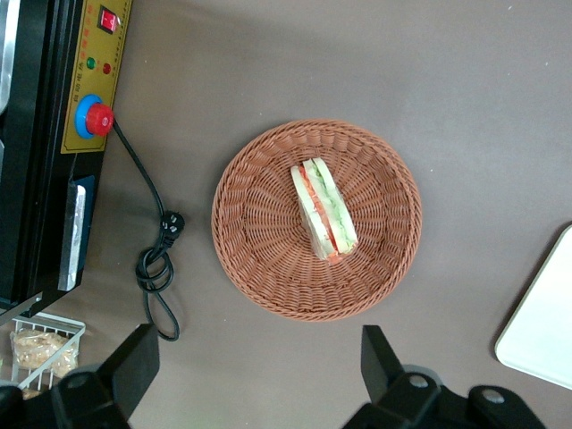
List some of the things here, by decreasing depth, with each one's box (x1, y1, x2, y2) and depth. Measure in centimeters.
white wire basket: [12, 313, 86, 391], 57.3 cm
plastic-wrapped bread: [11, 329, 78, 378], 57.0 cm
white rectangular board: [495, 226, 572, 389], 56.8 cm
brown wicker basket: [212, 120, 422, 321], 54.3 cm
black power cord: [114, 122, 185, 341], 52.8 cm
wrapped sandwich: [290, 158, 358, 264], 43.3 cm
black toaster oven: [0, 0, 130, 317], 38.1 cm

